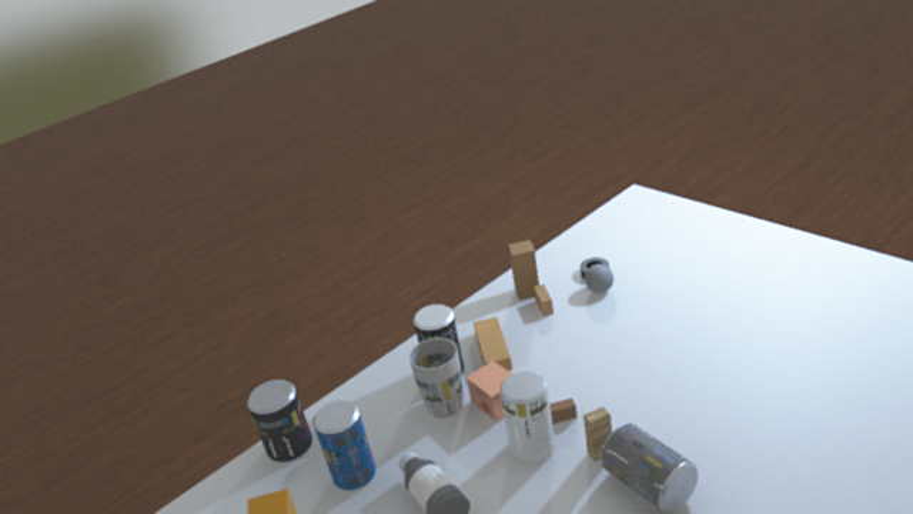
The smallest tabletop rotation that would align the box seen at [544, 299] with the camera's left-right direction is 80°.
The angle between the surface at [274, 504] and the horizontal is 0°.
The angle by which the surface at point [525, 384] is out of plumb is 90°.
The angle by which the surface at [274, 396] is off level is 0°.
